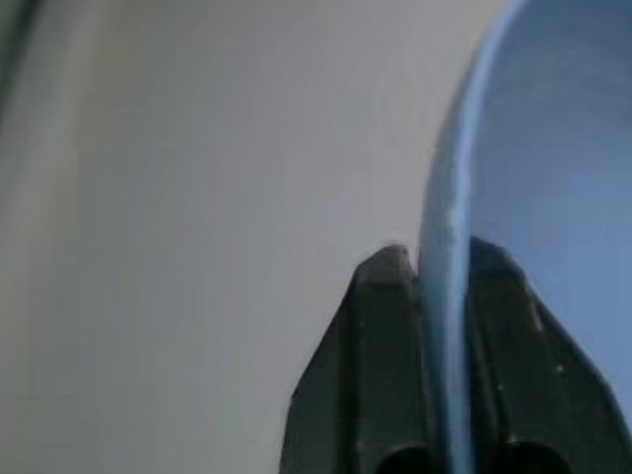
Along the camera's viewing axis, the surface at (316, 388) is seven centimetres out.
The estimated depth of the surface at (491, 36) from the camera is ten centimetres.
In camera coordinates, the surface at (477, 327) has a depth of seven centimetres.
